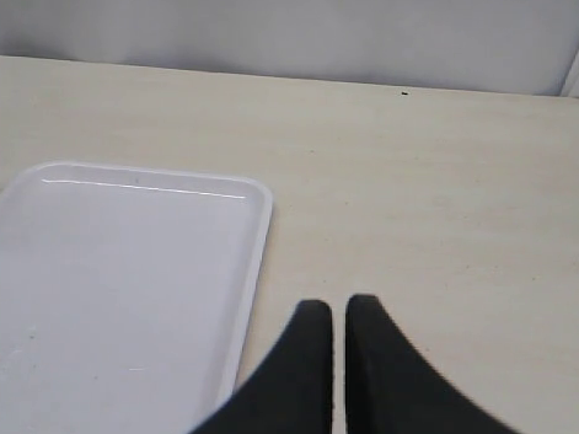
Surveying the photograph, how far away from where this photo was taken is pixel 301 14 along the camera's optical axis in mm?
644

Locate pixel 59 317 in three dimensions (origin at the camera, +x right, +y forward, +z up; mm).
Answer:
(-134, 365, -59)

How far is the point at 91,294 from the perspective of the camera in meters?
0.38

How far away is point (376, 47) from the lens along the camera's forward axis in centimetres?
66.1

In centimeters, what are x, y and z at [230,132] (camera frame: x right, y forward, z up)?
(-5.5, 56.7, 7.9)

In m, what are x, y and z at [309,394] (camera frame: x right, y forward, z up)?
(0.003, 0.081, -0.023)

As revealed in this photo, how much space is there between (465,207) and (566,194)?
0.317ft

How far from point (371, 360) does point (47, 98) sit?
58.6 centimetres

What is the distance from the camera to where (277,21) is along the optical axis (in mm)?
650

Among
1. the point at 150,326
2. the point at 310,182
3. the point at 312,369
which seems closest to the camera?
the point at 312,369

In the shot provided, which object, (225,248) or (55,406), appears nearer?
(55,406)

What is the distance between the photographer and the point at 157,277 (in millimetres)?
398

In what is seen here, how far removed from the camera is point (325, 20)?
0.65 metres

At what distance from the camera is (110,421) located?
30.7cm

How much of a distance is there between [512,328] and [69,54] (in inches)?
21.79

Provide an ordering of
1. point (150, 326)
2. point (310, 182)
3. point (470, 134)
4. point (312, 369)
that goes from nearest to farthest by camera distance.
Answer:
point (312, 369) → point (150, 326) → point (310, 182) → point (470, 134)

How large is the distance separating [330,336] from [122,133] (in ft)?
1.59

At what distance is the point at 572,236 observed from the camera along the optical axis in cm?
46.1

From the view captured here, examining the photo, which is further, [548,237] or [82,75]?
[82,75]

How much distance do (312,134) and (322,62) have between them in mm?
138

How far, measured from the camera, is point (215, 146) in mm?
542

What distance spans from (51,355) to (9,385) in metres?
0.03

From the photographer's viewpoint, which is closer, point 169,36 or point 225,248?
point 225,248
